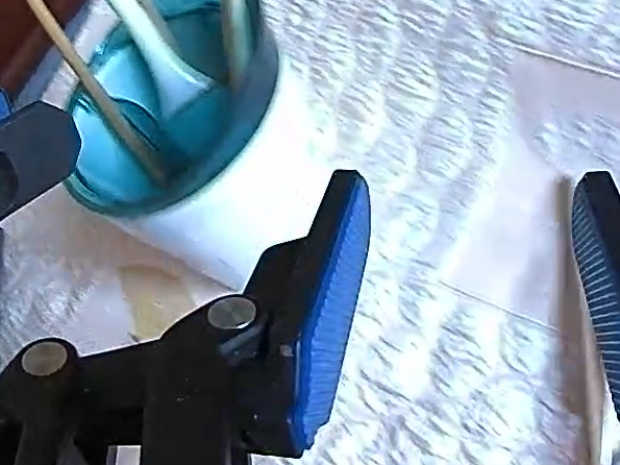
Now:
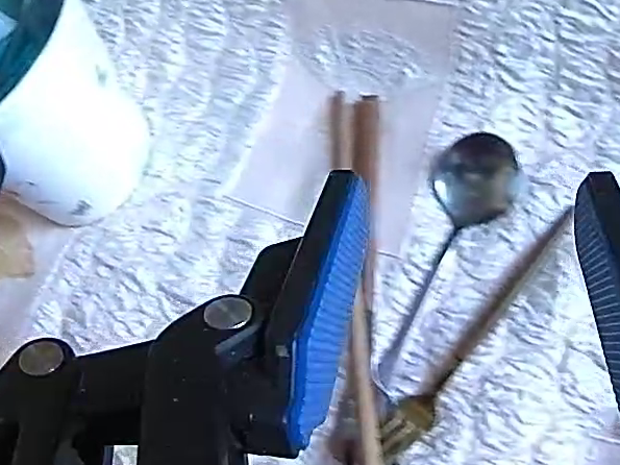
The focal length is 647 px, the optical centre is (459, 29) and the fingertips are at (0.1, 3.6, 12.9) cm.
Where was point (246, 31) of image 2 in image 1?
[460, 99]
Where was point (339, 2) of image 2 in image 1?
[571, 81]
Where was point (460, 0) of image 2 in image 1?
out of view
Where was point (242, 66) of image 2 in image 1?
[454, 137]
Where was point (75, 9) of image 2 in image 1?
[289, 80]
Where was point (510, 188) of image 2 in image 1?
out of view
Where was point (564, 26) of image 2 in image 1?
out of view
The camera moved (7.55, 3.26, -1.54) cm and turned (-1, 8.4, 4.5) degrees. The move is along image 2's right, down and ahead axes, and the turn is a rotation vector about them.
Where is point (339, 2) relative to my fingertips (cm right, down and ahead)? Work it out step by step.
In image 1: (571, 81)
Lens distortion: small
With the camera's turn undone = (571, 81) rotated by (1, -8.4, -4.5) degrees = (478, 64)
Shift in x = 478 − 339 = 139 px
Pixels from centre = 478 − 459 = 19 px
Depth = (focal length × move right − pixels from centre × move ahead) ÷ shift = (647 × 7.55 − 19 × (-1.54)) ÷ 139 = (4884.85 − (-29.26)) ÷ 139 = 4914.11 ÷ 139 = 35.4 cm
Right of the camera = (x − centre x) × depth ÷ focal length = (339 − 459) × 35.4 ÷ 647 = -6.6 cm
Down from the camera = (y − centre y) × depth ÷ focal length = (2 − 29) × 35.4 ÷ 647 = -1.5 cm
From the fingertips = (right, down, depth) − fingertips = (-6.6, -1.5, 35.4) − (0.1, 3.6, 12.9) = (-6.7, -5.1, 22.5) cm
Between the fingers? no
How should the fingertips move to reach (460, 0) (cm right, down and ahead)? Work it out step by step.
In image 1: out of view, so can't triangulate
Depth by eye ≈ 32.6 cm
Right of the camera = (x − centre x) × depth ÷ focal length = (460 − 459) × 32.6 ÷ 647 = 0.1 cm
Down from the camera = (y − centre y) × depth ÷ focal length = (0 − 29) × 32.6 ÷ 647 = -1.5 cm
From the fingertips = (right, down, depth) − fingertips = (0.1, -1.5, 32.6) − (0.1, 3.6, 12.9) = (0.0, -5.1, 19.7) cm
Between the fingers? no
